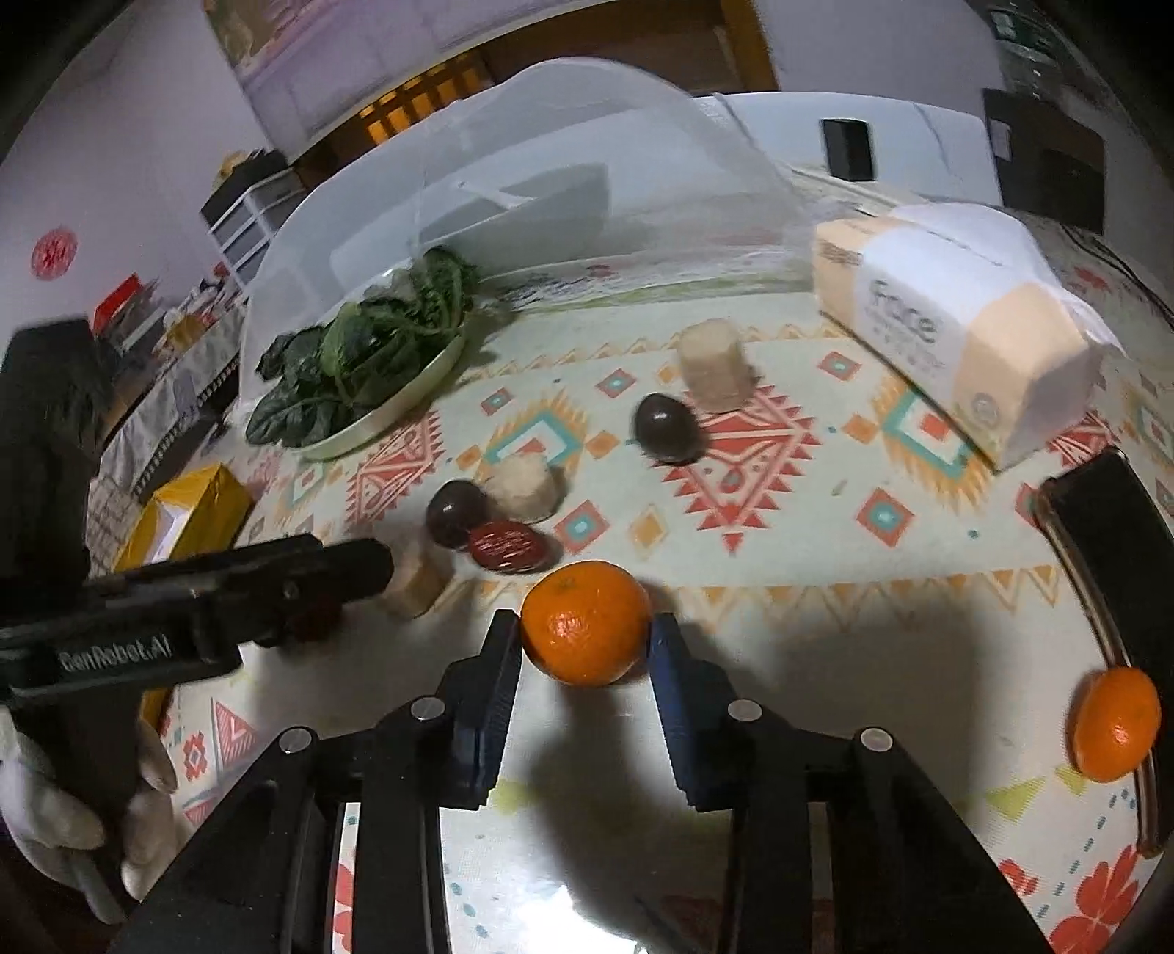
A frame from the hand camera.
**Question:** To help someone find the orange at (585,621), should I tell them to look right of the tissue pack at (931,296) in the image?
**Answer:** no

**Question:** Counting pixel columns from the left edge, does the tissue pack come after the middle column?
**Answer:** yes

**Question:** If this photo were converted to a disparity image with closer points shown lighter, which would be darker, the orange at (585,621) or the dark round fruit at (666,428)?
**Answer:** the dark round fruit

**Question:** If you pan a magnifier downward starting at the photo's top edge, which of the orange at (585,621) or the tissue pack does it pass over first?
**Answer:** the tissue pack

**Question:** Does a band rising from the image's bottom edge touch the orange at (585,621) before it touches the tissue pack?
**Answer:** yes

